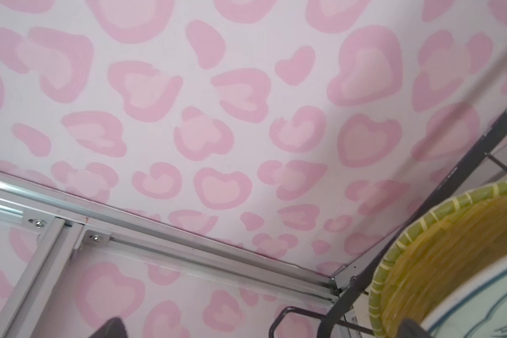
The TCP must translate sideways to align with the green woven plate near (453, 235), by 5 inches right.
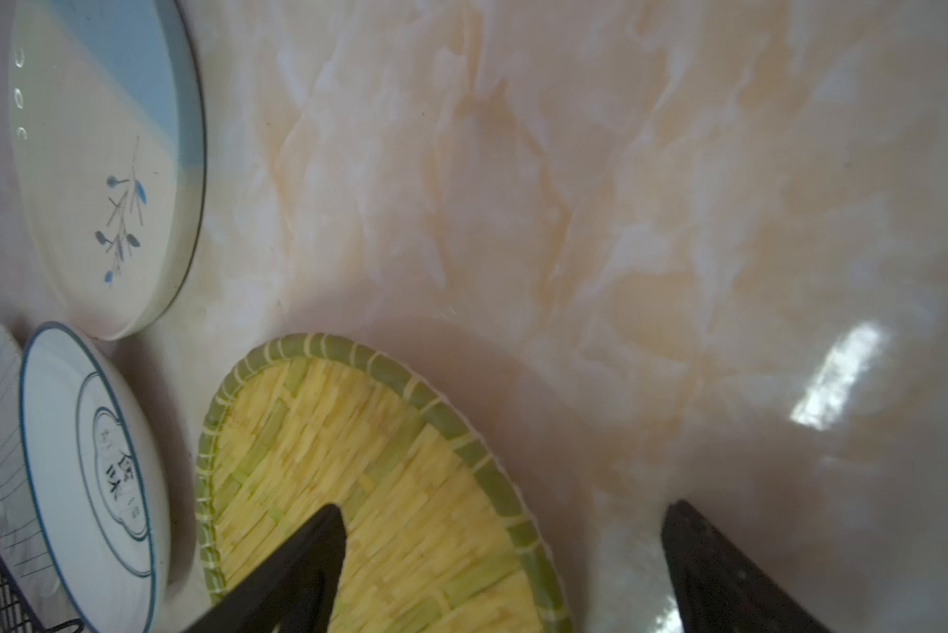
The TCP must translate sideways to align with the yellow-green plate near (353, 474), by 2 inches left.
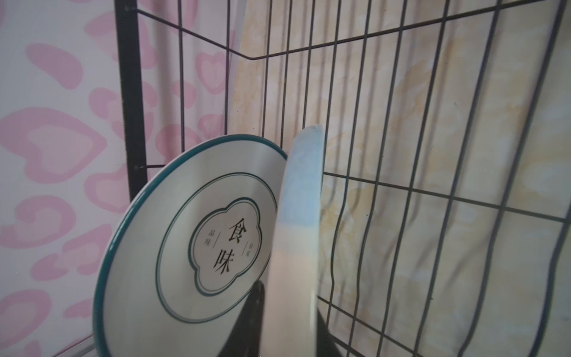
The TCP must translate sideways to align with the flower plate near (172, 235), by 3 inches left.
